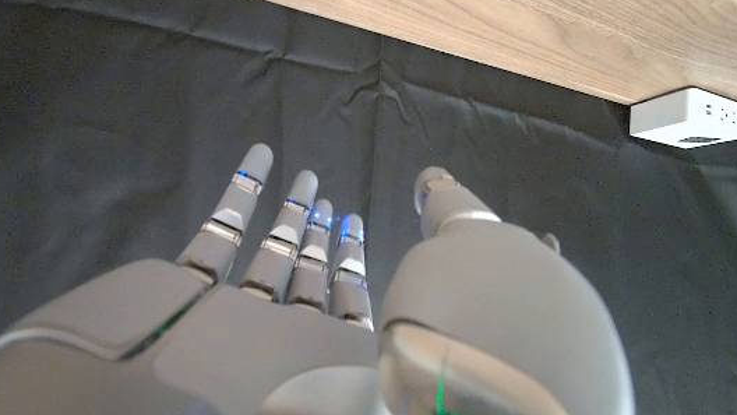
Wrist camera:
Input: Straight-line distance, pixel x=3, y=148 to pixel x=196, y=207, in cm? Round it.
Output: The 3D distance between pixel x=3, y=148 and pixel x=196, y=207 comes to 14 cm.
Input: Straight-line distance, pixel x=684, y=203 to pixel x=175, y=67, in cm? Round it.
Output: The 3D distance between pixel x=684, y=203 and pixel x=175, y=67 comes to 75 cm.
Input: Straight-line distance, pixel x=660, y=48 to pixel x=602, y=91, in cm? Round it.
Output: The 3D distance between pixel x=660, y=48 and pixel x=602, y=91 comes to 10 cm.
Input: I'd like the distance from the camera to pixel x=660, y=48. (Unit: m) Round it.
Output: Looking through the camera, pixel x=660, y=48 is about 0.40 m away.
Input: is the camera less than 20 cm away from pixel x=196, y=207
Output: Nope
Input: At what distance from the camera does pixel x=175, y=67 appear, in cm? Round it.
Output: Pixel x=175, y=67 appears at a camera distance of 27 cm.
